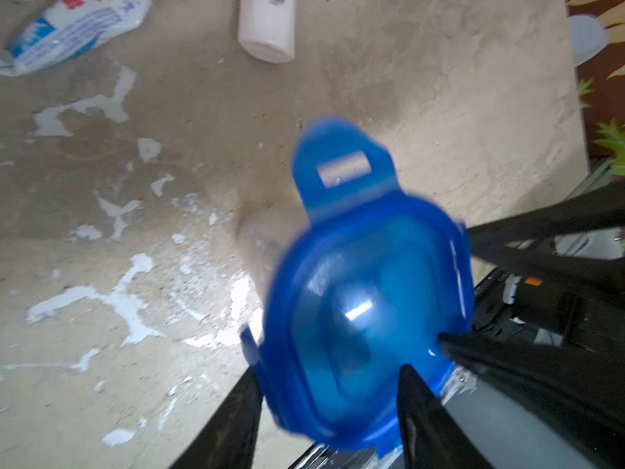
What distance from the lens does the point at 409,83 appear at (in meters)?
0.255

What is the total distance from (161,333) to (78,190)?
0.342ft

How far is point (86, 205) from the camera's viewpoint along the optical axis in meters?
0.177

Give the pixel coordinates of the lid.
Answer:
(363,284)

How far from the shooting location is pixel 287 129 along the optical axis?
217 mm

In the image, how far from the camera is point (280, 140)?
0.216 metres

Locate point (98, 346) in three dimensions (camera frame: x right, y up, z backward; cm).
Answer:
(-14.4, -7.1, -18.8)

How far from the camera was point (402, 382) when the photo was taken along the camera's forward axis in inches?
3.43

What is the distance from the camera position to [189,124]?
192 millimetres

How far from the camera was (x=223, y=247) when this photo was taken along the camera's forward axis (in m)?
0.209

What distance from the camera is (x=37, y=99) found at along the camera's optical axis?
164 millimetres

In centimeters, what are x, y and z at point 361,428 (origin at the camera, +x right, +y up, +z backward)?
(1.8, -6.4, -9.3)

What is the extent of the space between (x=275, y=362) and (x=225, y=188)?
0.156m

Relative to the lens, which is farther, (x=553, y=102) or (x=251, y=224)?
(x=553, y=102)

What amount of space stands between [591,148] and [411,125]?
0.431 metres

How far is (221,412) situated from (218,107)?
187 millimetres

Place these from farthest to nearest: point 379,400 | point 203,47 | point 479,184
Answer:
1. point 479,184
2. point 203,47
3. point 379,400

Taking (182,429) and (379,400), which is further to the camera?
(182,429)
